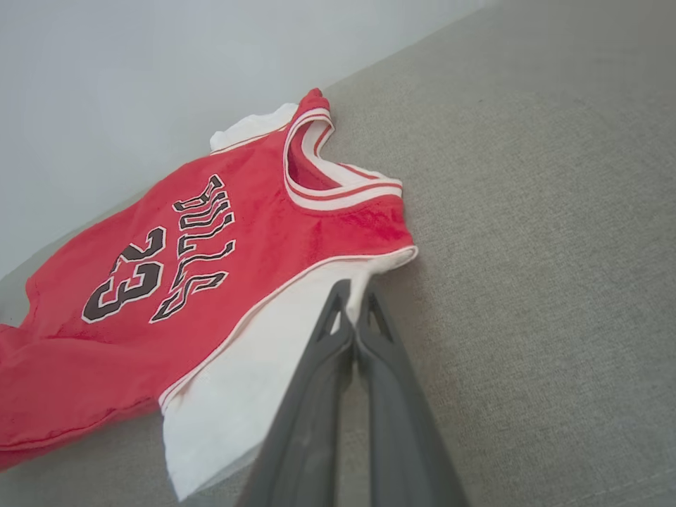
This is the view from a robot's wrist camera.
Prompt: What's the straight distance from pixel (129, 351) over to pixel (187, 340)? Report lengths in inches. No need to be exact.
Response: 2 in

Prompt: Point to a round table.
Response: Not visible

